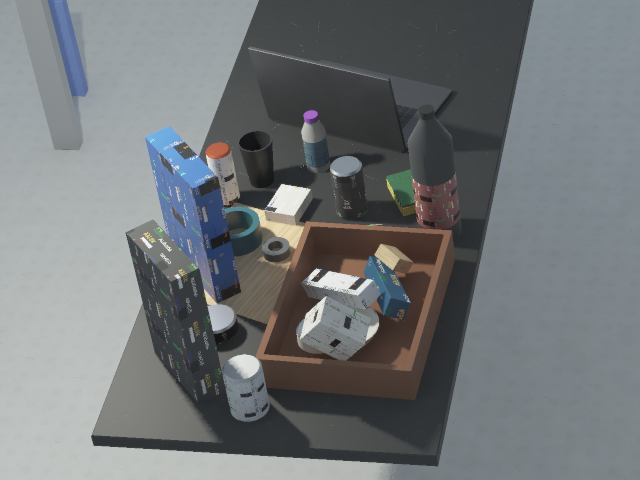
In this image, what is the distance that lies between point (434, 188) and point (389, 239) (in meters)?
0.141

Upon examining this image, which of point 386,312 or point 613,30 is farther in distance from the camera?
point 613,30

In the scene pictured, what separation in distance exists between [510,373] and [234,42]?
5.824ft

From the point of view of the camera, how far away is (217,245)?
12.825 feet

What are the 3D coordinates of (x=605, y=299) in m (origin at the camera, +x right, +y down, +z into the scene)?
(0.745, 0.155, 5.217)

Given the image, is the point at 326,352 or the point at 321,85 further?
the point at 321,85

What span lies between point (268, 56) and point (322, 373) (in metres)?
0.844

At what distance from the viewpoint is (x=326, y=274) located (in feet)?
12.872

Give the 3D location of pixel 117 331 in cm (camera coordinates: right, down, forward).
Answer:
(-54.3, 24.5, 535.9)

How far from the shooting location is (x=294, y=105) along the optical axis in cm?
435.2

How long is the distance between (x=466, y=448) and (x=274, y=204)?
3.353 feet

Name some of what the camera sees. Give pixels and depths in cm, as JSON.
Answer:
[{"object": "box", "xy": [194, 211], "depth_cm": 385.5}]

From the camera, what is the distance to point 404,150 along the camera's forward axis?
4279 mm

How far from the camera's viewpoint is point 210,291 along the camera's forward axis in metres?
3.995

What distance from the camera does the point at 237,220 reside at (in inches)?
163.35

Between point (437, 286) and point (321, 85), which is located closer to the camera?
point (437, 286)

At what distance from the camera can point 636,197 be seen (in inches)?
217.13

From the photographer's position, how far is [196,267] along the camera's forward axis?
3.603m
